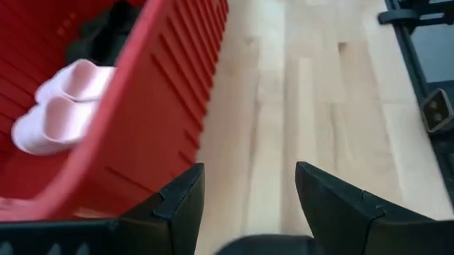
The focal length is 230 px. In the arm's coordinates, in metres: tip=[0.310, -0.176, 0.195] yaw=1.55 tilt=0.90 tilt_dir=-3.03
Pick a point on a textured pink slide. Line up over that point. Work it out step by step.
Textured pink slide: at (50, 129)
Spot straight below the gripper: (266, 229)
Gap right in the image ~ -0.368 m
Gap up in the image ~ 0.171 m
Image right, in the arm's axes = (cos(yaw), sin(yaw)) = (cos(1.55), sin(1.55)) = (0.021, 1.000)
Image up, in the arm's axes = (-sin(yaw), cos(yaw)) = (-1.000, 0.021)
Move = gap right * image right + gap up * image up = -0.368 * (0.021, 1.000) + 0.171 * (-1.000, 0.021) = (-0.179, -0.364) m
New position = tip + move = (0.310, -0.176) + (-0.179, -0.364) = (0.131, -0.540) m
Distance to move = sqrt((-0.179)**2 + (-0.364)**2) = 0.406 m
Lined up to begin with (within 0.02 m)? 0.406 >= 0.02, so no
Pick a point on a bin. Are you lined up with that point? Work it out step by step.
Bin: at (89, 181)
Spot straight below the gripper: (266, 229)
Gap right in the image ~ -0.114 m
Gap up in the image ~ 0.012 m
Image right, in the arm's axes = (cos(yaw), sin(yaw)) = (cos(1.55), sin(1.55)) = (0.021, 1.000)
Image up, in the arm's axes = (-sin(yaw), cos(yaw)) = (-1.000, 0.021)
Move = gap right * image right + gap up * image up = -0.114 * (0.021, 1.000) + 0.012 * (-1.000, 0.021) = (-0.014, -0.114) m
New position = tip + move = (0.310, -0.176) + (-0.014, -0.114) = (0.296, -0.290) m
Distance to move = sqrt((-0.014)**2 + (-0.114)**2) = 0.115 m
Lined up (within 0.02 m)? 0.115 >= 0.02, so no
